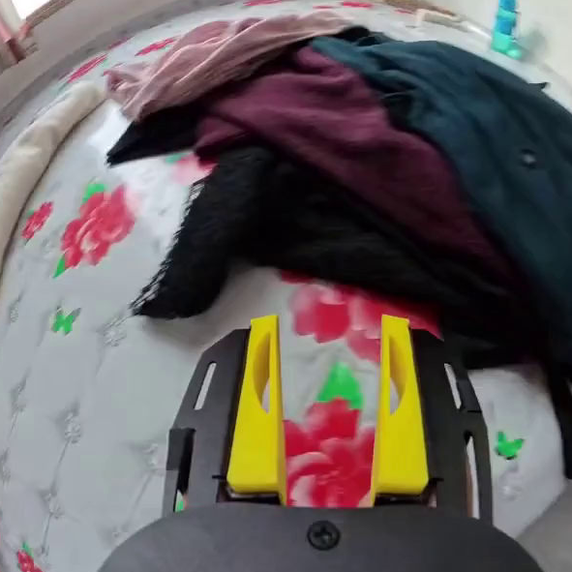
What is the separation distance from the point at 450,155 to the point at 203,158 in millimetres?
345

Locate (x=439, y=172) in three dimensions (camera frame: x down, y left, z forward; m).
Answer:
(-0.124, -0.157, 0.247)

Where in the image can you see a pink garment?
(226, 54)

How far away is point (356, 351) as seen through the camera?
270 millimetres

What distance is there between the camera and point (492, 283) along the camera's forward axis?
231mm

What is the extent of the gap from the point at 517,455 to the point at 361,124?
0.43m

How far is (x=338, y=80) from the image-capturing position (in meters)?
0.32

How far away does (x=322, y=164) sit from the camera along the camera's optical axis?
12.18 inches

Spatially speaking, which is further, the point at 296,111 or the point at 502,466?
the point at 296,111

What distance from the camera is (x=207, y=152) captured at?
39.2 cm

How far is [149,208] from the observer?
1.232ft

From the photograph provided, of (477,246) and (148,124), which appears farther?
(148,124)

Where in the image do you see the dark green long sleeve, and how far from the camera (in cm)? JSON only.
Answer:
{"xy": [526, 180], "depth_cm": 21.2}

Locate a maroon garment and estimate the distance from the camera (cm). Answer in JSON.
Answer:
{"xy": [360, 131], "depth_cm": 28.3}

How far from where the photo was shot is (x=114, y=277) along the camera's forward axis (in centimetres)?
33.5

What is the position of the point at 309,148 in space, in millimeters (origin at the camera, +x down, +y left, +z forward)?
(-170, -25, 316)

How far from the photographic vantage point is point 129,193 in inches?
15.61

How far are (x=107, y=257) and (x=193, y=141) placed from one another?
0.749ft

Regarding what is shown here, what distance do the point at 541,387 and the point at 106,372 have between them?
54.1cm

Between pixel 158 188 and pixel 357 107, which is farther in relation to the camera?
pixel 158 188
